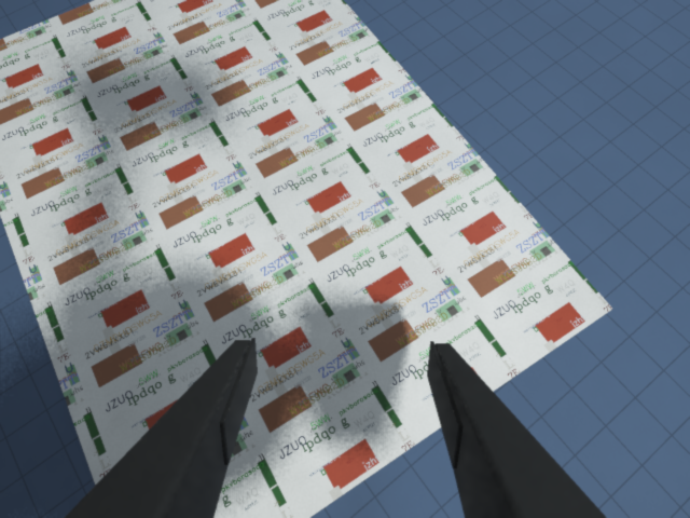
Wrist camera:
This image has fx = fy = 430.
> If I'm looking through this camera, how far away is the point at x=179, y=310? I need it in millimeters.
187
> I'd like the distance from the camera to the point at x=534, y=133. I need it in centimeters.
21.6
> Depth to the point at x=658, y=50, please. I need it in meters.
0.233
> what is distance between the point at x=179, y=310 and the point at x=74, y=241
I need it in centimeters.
6.2
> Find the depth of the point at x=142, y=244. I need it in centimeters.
19.8
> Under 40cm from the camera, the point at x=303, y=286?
yes
